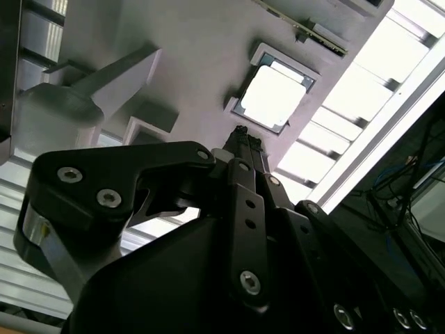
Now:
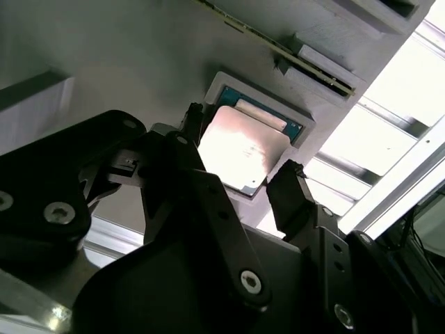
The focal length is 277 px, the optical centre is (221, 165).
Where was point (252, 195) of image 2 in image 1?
[278, 133]
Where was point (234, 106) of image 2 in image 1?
[270, 66]
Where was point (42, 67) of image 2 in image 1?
[142, 41]
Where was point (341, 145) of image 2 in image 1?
[340, 97]
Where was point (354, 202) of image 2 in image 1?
[350, 142]
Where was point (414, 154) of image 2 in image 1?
[391, 104]
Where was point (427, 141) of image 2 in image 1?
[400, 93]
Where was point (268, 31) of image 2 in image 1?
[292, 17]
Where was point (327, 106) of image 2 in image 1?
[330, 67]
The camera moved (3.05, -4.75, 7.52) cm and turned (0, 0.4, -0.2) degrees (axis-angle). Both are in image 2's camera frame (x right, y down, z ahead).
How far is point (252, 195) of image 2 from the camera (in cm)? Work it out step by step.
Match in image 1: (278, 133)
Lens distortion: small
Without the rotation = (278, 133) rotated by (0, -0.4, 0.2) degrees = (276, 133)
Disparity in y = 133 - 195 = -62 px
Pixels from centre = 133 - 165 = -32 px
Depth = (focal length * move down - pixels from centre * move ahead) / disparity = (277 * (-4.75) - (-32) * 7.52) / (-62) = (-1315.75 - (-240.64)) / (-62) = -1075.11 / (-62) = 17.3 cm
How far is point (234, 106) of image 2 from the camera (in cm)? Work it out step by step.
Match in image 1: (270, 66)
Lens distortion: small
Without the rotation = (270, 66) rotated by (0, -0.4, 0.2) degrees = (268, 66)
Disparity in y = 66 - 106 = -40 px
Pixels from centre = 66 - 165 = -99 px
Depth = (focal length * move down - pixels from centre * move ahead) / disparity = (277 * (-4.75) - (-99) * 7.52) / (-40) = (-1315.75 - (-744.48)) / (-40) = -571.27 / (-40) = 14.3 cm
